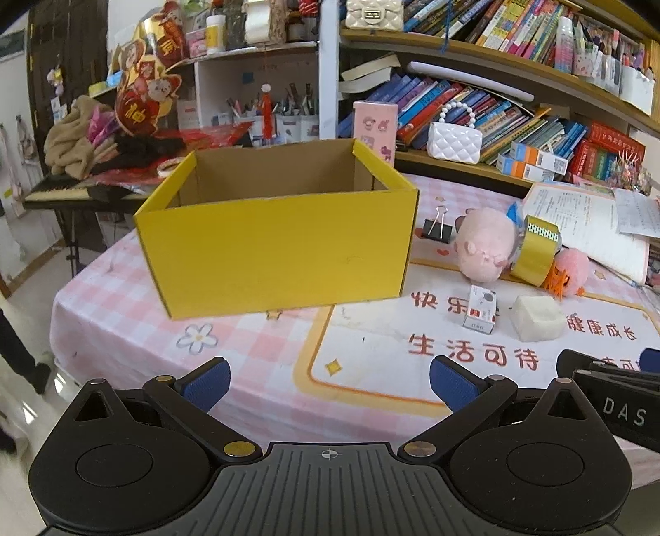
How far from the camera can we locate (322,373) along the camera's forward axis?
0.792ft

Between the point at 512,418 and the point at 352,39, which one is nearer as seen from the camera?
the point at 512,418

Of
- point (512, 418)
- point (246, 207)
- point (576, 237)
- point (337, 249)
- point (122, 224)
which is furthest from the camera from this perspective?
point (122, 224)

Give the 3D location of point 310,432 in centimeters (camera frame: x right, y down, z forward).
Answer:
(-1.7, 11.7, 22.3)

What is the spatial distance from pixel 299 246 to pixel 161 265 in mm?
124

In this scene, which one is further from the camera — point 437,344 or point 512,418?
point 437,344

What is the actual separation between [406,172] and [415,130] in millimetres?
107

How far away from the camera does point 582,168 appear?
557 millimetres

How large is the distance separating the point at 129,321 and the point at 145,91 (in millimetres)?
750

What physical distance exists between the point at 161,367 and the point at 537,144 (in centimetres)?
85.4

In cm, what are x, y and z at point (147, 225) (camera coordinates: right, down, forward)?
(-14.9, -4.8, 21.5)

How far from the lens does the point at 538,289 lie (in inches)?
13.09

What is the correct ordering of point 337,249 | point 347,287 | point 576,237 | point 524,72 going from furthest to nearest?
1. point 524,72
2. point 576,237
3. point 347,287
4. point 337,249

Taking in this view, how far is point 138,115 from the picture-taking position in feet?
2.207

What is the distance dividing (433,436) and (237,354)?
0.217 metres

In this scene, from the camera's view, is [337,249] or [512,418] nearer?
[512,418]

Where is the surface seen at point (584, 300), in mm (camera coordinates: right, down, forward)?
(344, 22, 314)

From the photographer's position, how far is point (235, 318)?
0.941 feet

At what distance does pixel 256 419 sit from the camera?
23.7 centimetres

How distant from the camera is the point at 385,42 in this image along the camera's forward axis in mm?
552

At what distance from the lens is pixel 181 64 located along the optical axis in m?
0.637

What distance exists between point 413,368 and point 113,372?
1.229 feet

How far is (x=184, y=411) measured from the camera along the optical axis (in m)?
0.072
